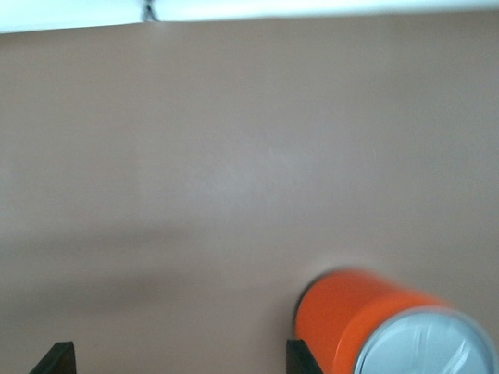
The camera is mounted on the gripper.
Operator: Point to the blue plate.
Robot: I can't answer that: there isn't a blue plate in the photo.
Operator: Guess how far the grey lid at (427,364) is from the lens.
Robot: 39.4 centimeters
